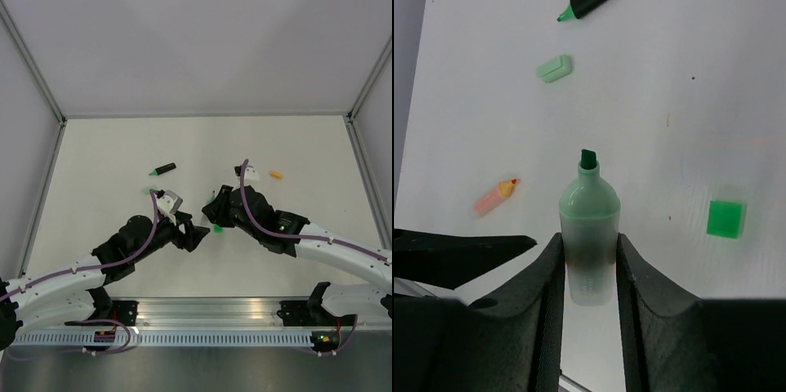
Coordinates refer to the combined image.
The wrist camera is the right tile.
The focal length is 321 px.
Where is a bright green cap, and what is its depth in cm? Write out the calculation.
Pixel: (725, 219)
Edges: (723, 237), (729, 201)
Size in the image = √((729 − 723)² + (237 − 201)²) = 36 px
Physical size ≈ 3.1 cm
Distance from the camera = focal length × physical size / size in the image = 321 × 3.1 / 36 = 27.6 cm
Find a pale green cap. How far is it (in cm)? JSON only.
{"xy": [554, 67], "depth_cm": 38.6}
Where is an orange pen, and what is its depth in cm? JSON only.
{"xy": [494, 197], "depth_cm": 43.8}
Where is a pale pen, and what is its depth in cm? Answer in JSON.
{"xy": [590, 210], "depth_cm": 11.7}
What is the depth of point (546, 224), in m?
0.40
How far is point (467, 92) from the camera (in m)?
0.50
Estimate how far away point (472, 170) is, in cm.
48.5
